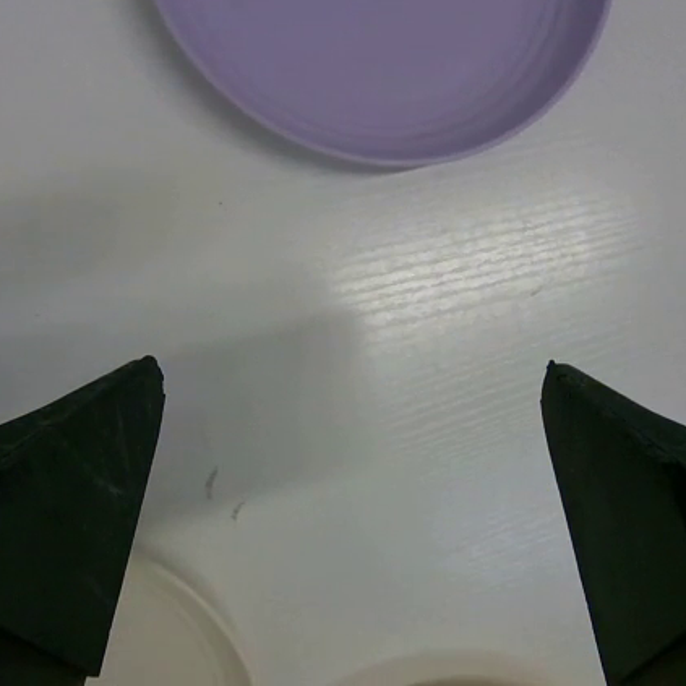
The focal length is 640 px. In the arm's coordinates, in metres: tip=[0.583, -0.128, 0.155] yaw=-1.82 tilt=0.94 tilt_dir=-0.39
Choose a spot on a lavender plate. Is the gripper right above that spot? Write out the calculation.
Lavender plate: pixel (398, 38)
Spot straight below the gripper: (311, 356)
Error right in the picture ≈ 0.036 m
Error up in the picture ≈ 0.138 m
Picture right, in the arm's axes = (cos(yaw), sin(yaw)) = (cos(-1.82), sin(-1.82)) = (-0.247, -0.969)
Picture up, in the arm's axes = (-sin(yaw), cos(yaw)) = (0.969, -0.247)
Move = error right * picture right + error up * picture up = 0.036 * (-0.247, -0.969) + 0.138 * (0.969, -0.247) = (0.125, -0.069) m
New position = tip + move = (0.583, -0.128) + (0.125, -0.069) = (0.708, -0.197) m
Length of the move = sqrt(0.125^2 + (-0.069)^2) = 0.143 m
Lined up (within 0.02 m)? 0.143 >= 0.02, so no
